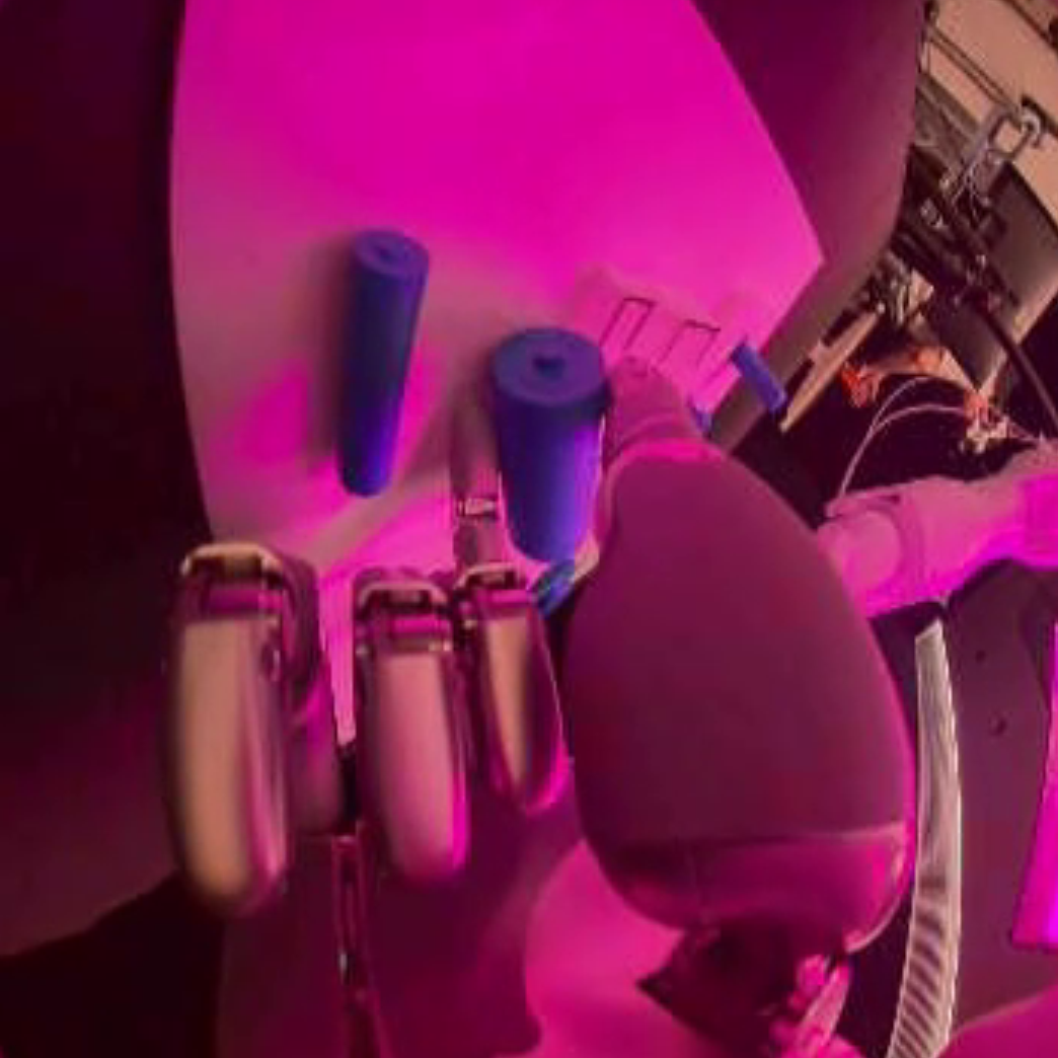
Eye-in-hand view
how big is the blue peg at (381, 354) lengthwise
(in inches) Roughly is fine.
2 in

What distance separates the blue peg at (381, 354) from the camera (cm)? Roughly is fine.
7 cm

